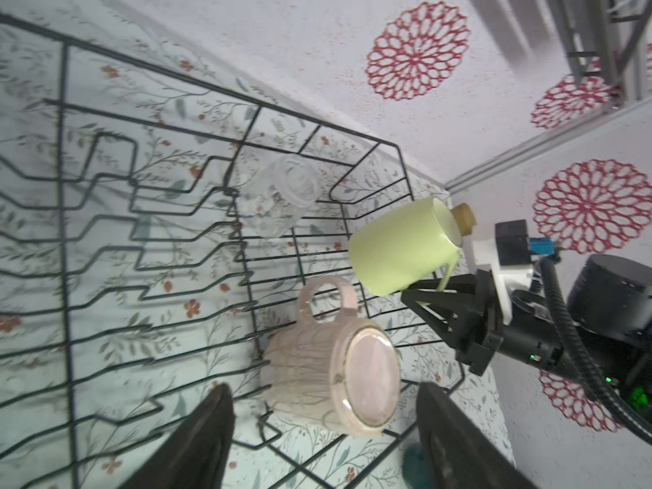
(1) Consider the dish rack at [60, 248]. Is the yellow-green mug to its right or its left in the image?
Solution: right
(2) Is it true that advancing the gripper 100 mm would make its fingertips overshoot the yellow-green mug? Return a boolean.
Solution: false
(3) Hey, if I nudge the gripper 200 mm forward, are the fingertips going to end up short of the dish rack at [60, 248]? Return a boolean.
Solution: false
